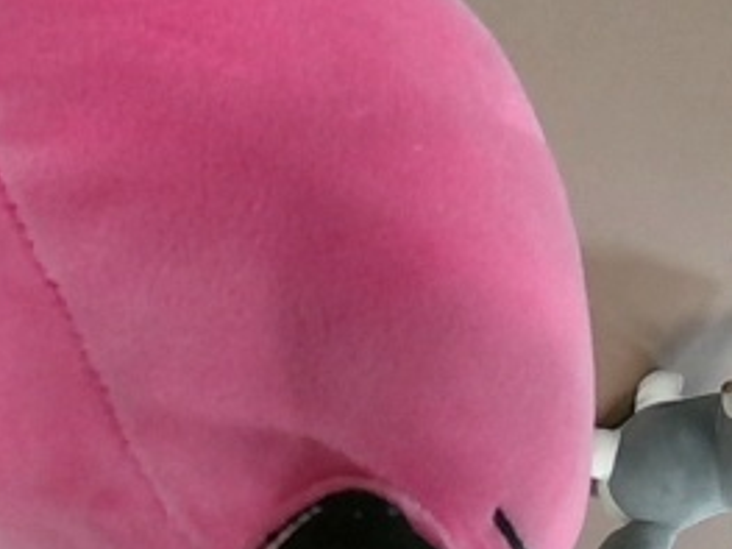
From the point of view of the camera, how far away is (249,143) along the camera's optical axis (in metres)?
0.15

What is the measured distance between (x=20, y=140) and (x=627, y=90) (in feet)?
1.84

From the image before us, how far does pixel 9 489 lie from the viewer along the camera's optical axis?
0.491ft

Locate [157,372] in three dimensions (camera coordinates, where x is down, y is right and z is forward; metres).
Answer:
(0.013, -0.028, 0.145)

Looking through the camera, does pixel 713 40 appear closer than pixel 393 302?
No

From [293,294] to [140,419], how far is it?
0.03 metres

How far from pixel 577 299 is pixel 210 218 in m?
0.07

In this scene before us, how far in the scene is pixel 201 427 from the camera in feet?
0.47

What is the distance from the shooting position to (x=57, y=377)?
0.15 meters

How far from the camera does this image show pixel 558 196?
0.18 meters

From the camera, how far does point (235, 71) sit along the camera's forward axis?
159mm

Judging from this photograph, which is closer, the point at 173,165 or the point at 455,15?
the point at 173,165

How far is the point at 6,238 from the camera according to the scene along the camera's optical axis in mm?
150

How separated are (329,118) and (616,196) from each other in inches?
22.79

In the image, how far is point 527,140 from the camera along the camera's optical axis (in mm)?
182

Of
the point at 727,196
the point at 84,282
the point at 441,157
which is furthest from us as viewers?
the point at 727,196

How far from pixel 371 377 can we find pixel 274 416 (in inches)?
0.57

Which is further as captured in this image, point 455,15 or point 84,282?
point 455,15

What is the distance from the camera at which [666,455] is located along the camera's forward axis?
0.79m

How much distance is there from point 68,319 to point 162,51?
0.04 metres

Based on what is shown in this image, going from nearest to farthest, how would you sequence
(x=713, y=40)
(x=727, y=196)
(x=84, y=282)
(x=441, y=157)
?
1. (x=84, y=282)
2. (x=441, y=157)
3. (x=713, y=40)
4. (x=727, y=196)

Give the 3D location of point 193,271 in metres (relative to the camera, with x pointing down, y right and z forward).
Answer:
(0.000, -0.023, 0.148)

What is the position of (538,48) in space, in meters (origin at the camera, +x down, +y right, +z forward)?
(-0.126, 0.097, 0.606)
